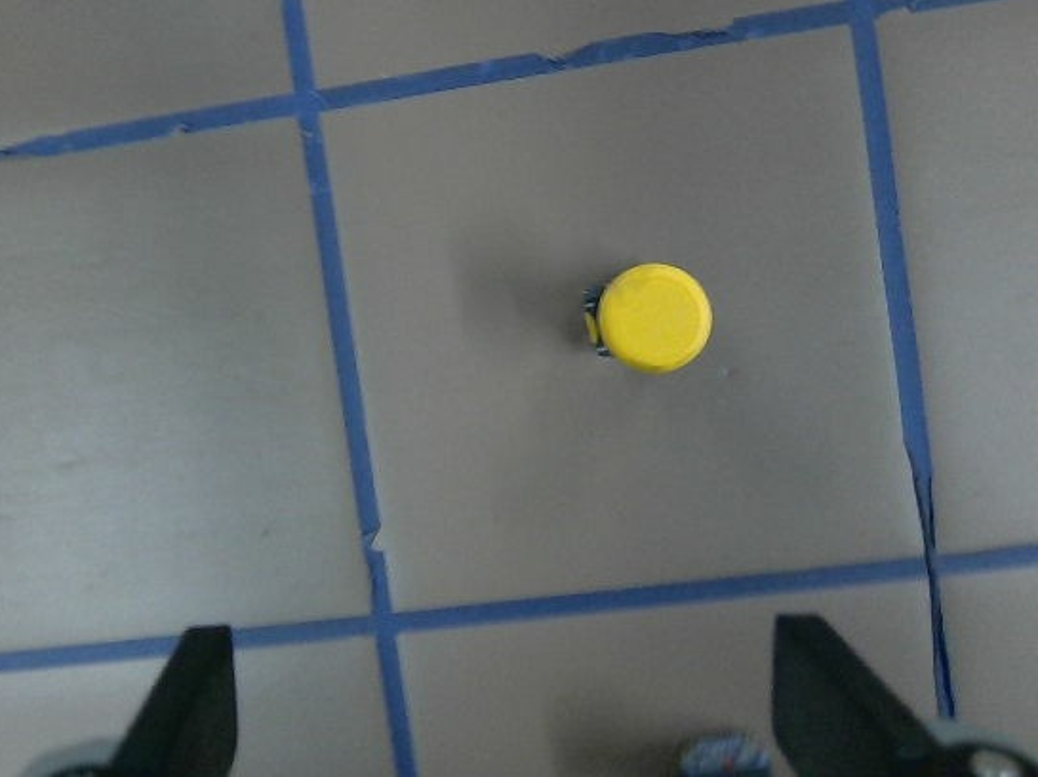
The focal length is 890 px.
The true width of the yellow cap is 3.8 cm.
